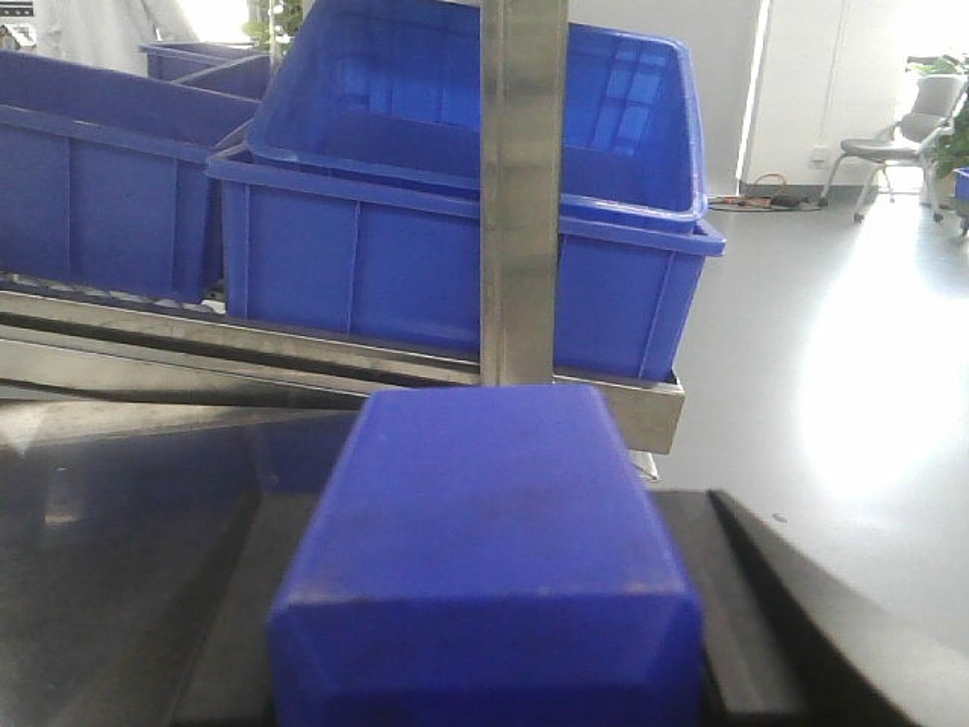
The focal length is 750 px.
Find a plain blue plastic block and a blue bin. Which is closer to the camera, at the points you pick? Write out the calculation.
Plain blue plastic block: pixel (489, 576), depth ≈ 7.4 cm
Blue bin: pixel (109, 203), depth ≈ 79.4 cm
Compare the depths: 7.4 < 79.4
Answer: plain blue plastic block
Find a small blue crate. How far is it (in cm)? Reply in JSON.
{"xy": [365, 258], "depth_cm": 73.1}
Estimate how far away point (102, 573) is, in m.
0.463
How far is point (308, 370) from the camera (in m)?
0.741
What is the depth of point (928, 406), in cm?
235.8
